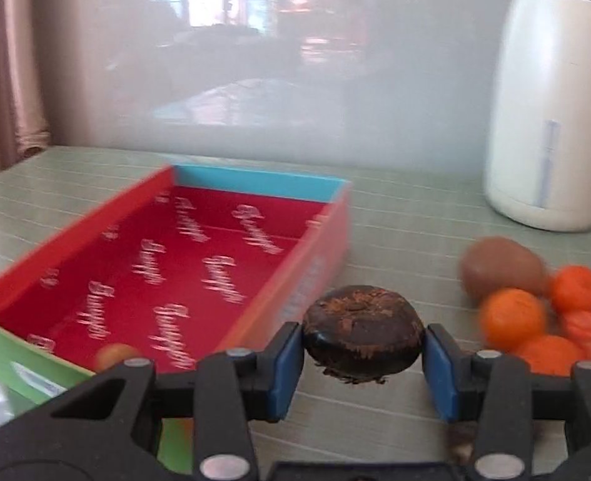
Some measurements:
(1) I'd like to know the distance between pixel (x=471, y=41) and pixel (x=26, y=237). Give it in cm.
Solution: 50.9
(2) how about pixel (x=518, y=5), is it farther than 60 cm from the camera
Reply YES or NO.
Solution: NO
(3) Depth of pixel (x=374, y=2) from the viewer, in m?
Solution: 0.473
